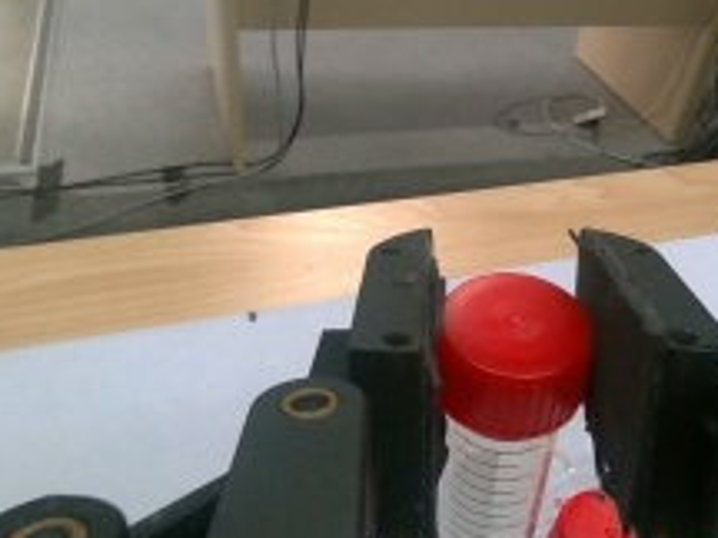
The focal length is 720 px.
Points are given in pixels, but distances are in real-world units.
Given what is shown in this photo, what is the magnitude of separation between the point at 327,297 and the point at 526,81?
75.50 inches

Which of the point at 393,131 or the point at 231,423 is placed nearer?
the point at 231,423

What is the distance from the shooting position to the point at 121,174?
1642 mm

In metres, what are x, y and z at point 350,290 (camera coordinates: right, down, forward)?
(-0.004, 0.012, 0.401)

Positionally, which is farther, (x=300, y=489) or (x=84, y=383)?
(x=84, y=383)

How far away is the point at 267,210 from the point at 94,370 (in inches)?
49.28

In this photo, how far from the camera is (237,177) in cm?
165.5

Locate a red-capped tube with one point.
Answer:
(510, 383)

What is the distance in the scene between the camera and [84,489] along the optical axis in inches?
10.97

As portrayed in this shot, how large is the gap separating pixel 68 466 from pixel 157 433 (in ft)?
0.112

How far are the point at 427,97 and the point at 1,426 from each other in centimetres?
183.8

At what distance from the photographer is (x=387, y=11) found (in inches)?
58.74

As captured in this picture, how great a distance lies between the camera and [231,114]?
1.627 meters

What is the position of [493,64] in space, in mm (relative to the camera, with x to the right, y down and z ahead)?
(421, -636, 2228)

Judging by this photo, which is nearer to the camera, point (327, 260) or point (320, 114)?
point (327, 260)

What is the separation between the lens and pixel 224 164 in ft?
5.548

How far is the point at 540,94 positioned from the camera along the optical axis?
82.17 inches

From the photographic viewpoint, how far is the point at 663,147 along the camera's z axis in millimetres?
1882
